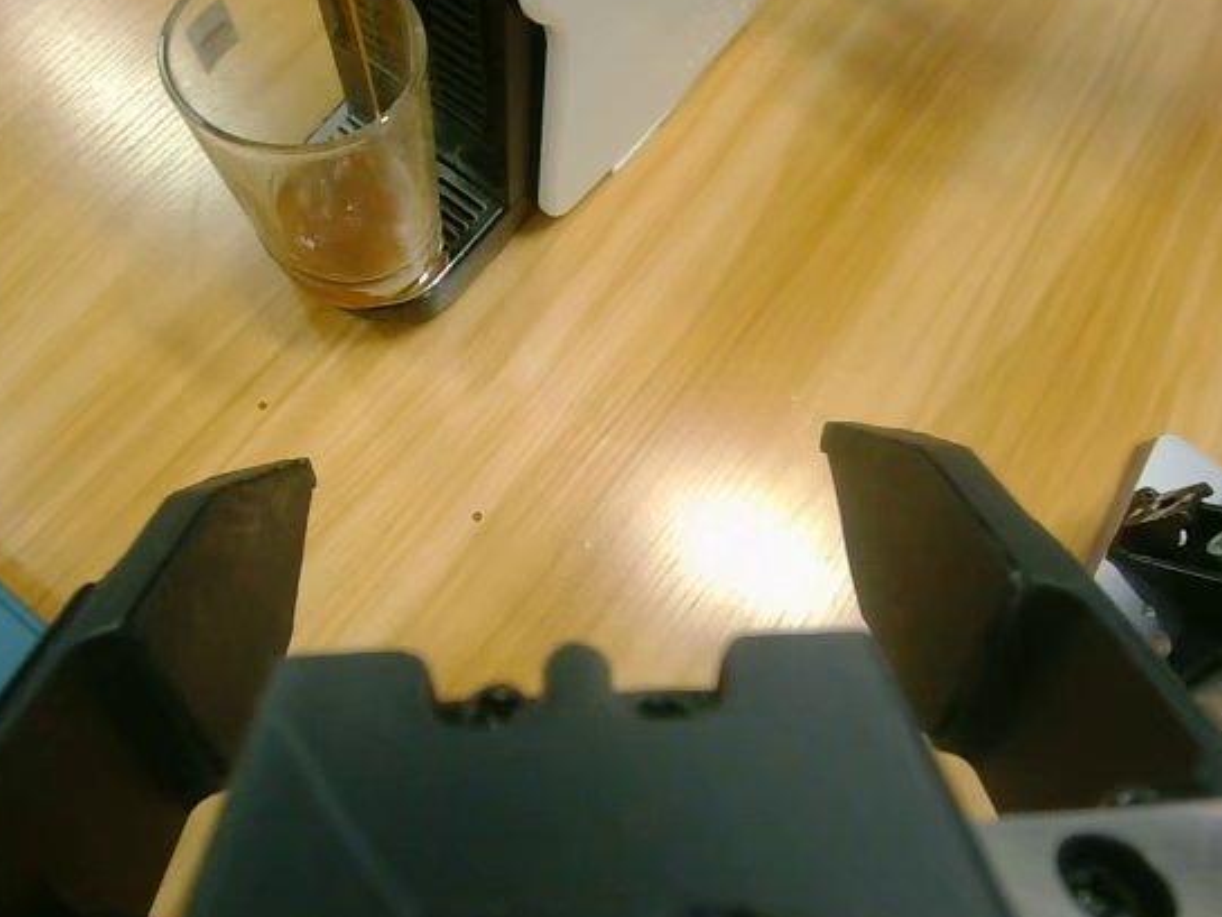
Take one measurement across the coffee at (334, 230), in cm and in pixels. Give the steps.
Actual size ≈ 4.7 cm
Edge pixels: (280, 240), (424, 216)
Size in pixels = √((424 − 280)² + (240 − 216)²) = 146 px
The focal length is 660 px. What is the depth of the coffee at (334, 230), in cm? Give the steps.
Distance from the camera = focal length × actual size / size in pixels = 660 × 4.7 / 146 = 21.2 cm
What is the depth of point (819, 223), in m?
0.313
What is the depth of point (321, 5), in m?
0.216
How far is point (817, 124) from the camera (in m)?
0.328
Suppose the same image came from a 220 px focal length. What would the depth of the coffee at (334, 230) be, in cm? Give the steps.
Distance from the camera = focal length × actual size / size in pixels = 220 × 4.7 / 146 = 7.1 cm
